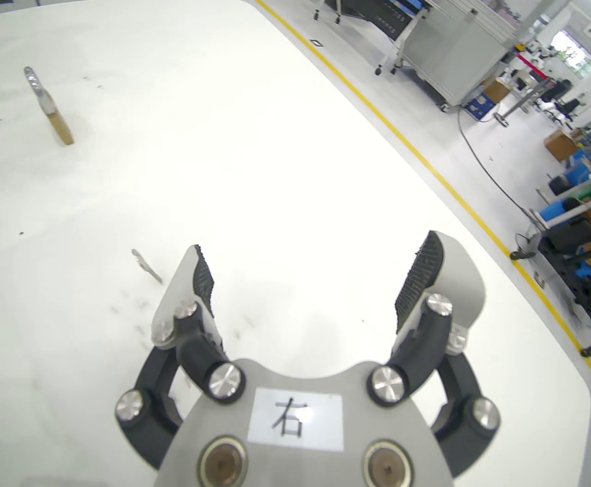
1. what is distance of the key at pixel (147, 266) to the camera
0.17 metres
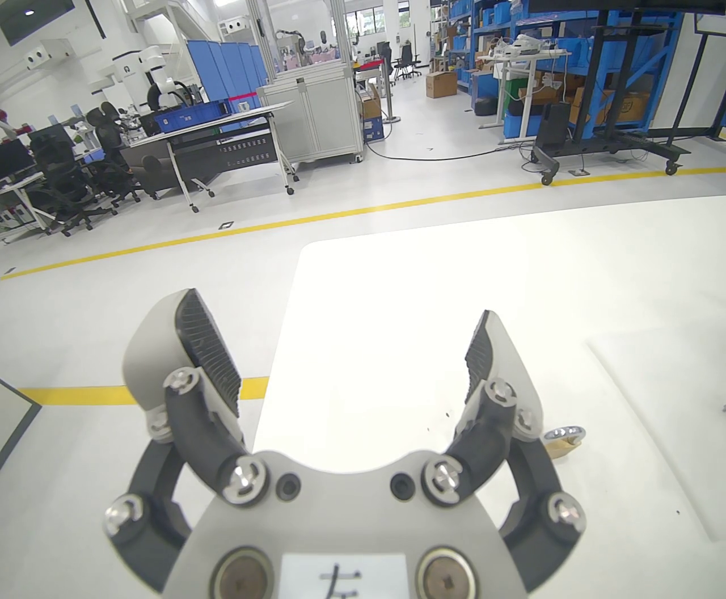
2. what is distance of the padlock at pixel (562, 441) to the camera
0.21 metres
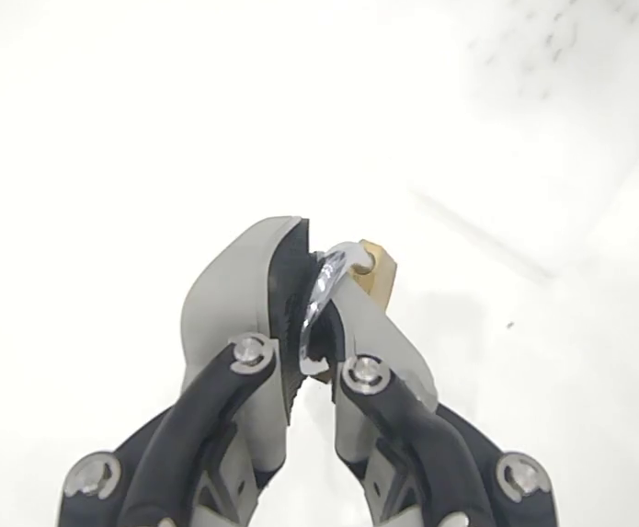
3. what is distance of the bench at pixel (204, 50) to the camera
0.27 metres
